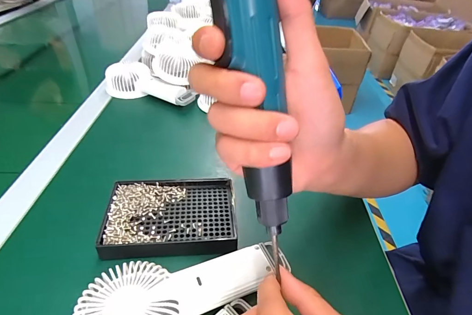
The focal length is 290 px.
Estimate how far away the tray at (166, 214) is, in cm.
31.8
